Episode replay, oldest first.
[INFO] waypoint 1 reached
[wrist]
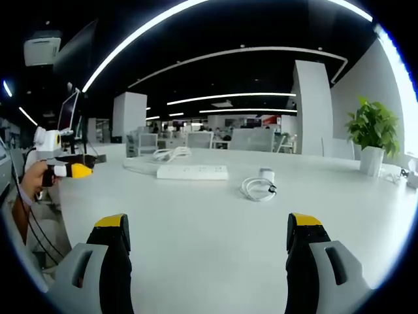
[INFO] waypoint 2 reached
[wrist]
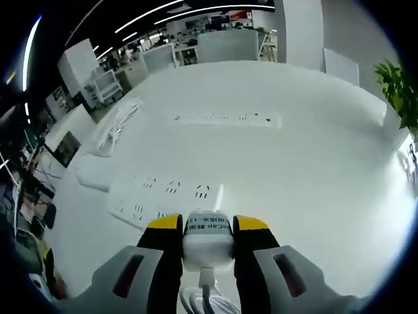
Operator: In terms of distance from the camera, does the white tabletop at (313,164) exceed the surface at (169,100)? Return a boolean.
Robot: false
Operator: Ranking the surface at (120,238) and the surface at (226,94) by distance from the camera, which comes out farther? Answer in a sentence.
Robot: The farther one is the surface at (226,94).
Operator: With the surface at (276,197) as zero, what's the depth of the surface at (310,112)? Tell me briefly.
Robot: About 0.3 feet further away.
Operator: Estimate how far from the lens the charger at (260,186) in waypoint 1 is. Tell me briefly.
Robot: Roughly 1.1 feet.
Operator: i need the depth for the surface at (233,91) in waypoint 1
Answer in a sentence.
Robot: I'd estimate 14.5 feet.
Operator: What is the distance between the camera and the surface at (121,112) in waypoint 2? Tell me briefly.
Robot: 1.2 feet, roughly.
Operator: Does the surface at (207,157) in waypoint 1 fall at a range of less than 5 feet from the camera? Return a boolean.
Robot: true
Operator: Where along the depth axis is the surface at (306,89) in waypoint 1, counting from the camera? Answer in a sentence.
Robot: I'd estimate 7.0 feet.
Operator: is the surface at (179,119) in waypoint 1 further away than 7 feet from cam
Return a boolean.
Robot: true
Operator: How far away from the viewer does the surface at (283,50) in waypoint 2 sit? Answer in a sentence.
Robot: It's 5.6 feet away.
